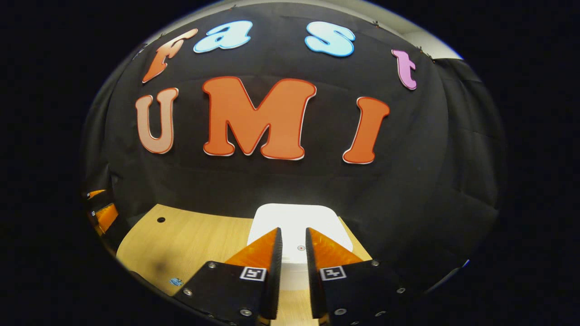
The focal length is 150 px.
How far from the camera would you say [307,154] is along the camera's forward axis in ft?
1.573

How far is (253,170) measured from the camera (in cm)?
49.5

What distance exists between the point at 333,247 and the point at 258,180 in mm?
445

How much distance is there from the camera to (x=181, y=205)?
0.571m

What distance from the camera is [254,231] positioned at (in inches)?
9.82

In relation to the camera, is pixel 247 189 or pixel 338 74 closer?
pixel 338 74

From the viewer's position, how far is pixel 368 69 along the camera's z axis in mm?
331

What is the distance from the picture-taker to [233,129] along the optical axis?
404mm

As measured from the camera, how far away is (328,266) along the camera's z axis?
0.074m

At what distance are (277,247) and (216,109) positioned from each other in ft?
1.416

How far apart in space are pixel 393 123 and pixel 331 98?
0.278m

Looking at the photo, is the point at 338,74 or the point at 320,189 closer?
the point at 338,74

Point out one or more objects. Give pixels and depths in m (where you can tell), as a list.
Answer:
- blue scrap (176,281)
- bin lid (294,215): 0.324 m

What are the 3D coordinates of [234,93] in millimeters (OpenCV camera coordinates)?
(-161, -242, 347)

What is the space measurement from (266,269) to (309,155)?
43.8cm

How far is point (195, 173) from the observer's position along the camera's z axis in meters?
0.478

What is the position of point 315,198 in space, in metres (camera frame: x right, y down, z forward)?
(0.103, 0.147, 0.596)
